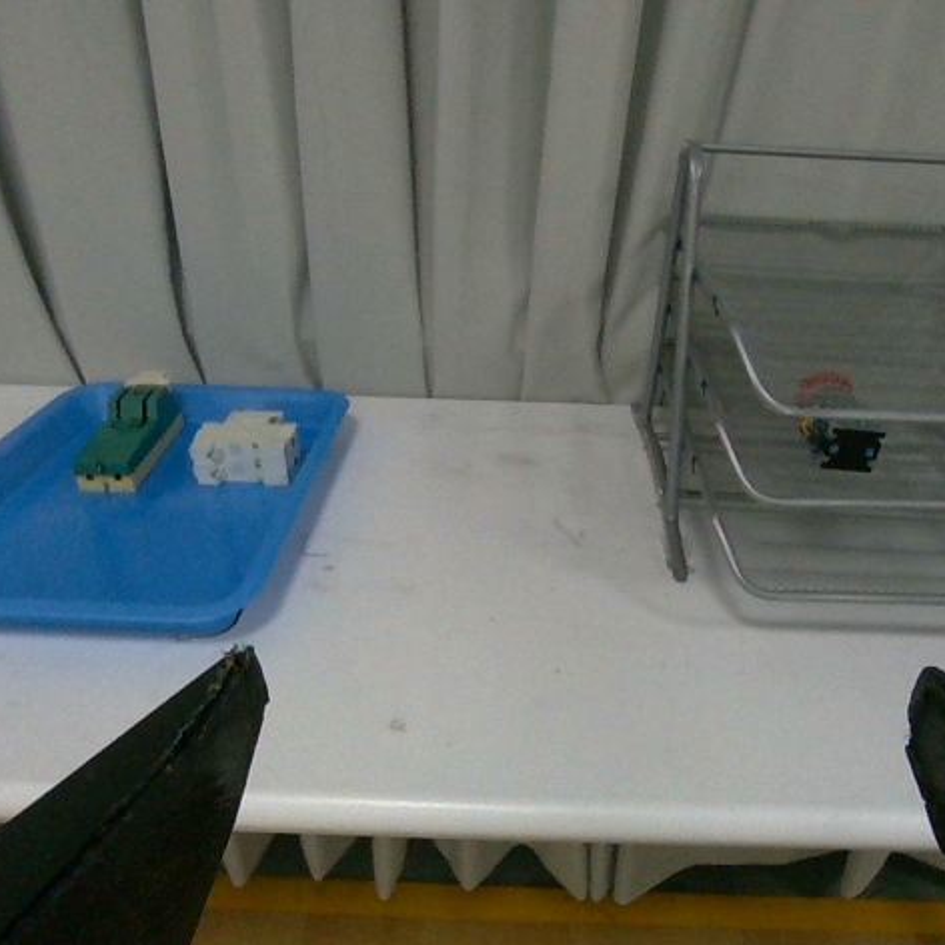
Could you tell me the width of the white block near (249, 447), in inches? 3.2 in
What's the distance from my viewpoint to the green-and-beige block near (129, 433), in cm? 64.0 cm
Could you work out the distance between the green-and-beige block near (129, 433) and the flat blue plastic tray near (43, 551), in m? 0.124 m
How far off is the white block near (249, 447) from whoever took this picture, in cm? 62.0 cm
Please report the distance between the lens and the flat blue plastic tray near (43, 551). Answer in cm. 55.7 cm
